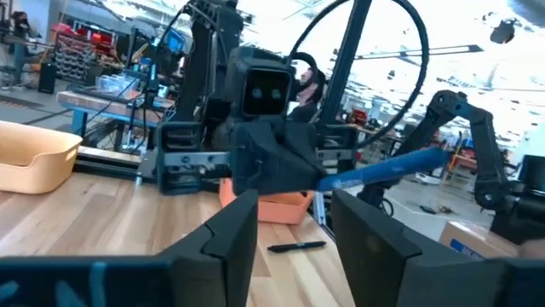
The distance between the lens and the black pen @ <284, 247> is 19.9 inches.
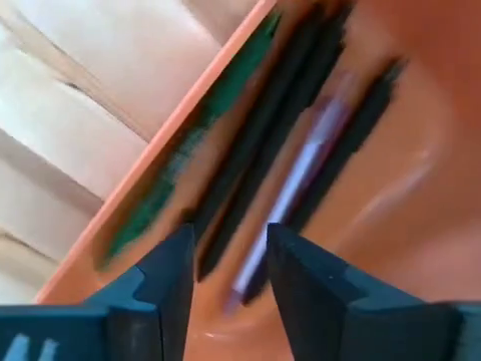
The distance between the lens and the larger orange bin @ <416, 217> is 6.6 inches.
